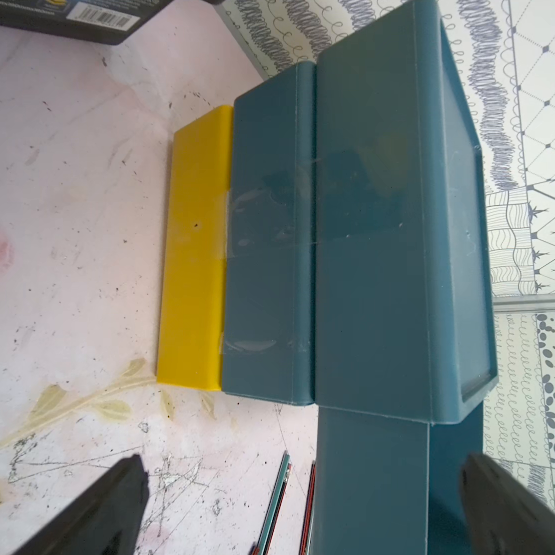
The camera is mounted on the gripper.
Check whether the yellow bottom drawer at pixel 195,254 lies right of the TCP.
no

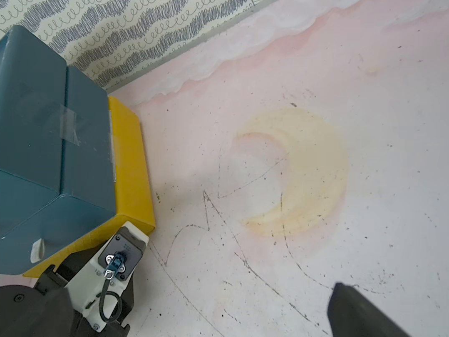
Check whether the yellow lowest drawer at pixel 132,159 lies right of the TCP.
no

